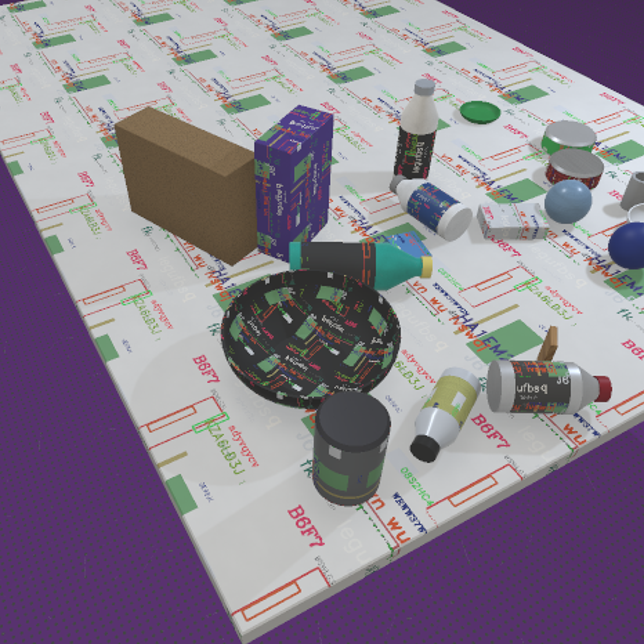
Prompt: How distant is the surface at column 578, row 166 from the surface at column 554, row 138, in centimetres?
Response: ~9 centimeters

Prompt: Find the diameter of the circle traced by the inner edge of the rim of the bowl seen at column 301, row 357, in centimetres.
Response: ~21 centimeters

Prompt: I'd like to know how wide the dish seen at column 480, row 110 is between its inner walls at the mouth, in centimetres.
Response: ~7 centimeters

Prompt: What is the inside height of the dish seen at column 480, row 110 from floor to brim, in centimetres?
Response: ~1 centimeter

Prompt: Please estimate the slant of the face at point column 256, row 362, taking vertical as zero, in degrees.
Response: ~60 deg

